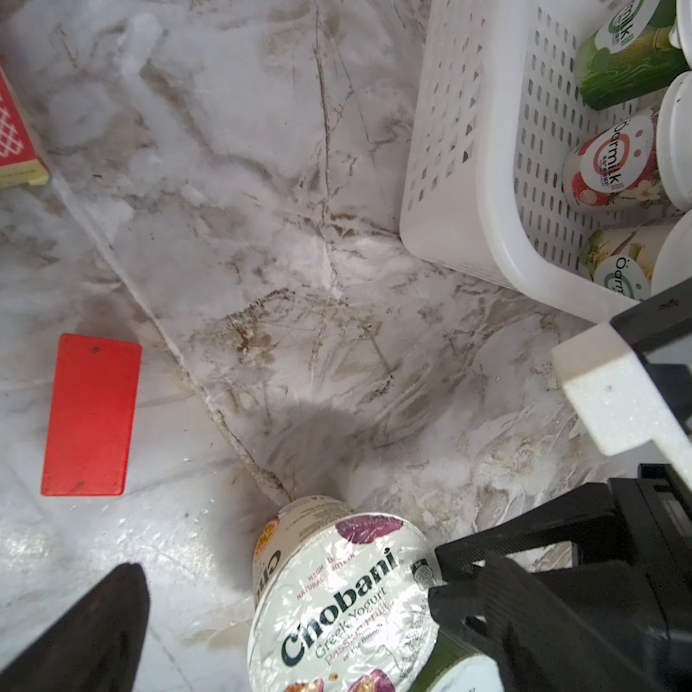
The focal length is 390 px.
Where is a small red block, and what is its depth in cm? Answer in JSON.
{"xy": [97, 364], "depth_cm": 14.5}
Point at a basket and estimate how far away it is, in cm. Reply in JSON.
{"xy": [489, 219], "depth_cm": 12.5}
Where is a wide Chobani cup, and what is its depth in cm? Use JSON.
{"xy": [342, 632], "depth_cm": 16.1}
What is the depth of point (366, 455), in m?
0.232
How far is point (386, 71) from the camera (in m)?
0.223
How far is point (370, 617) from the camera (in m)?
0.166
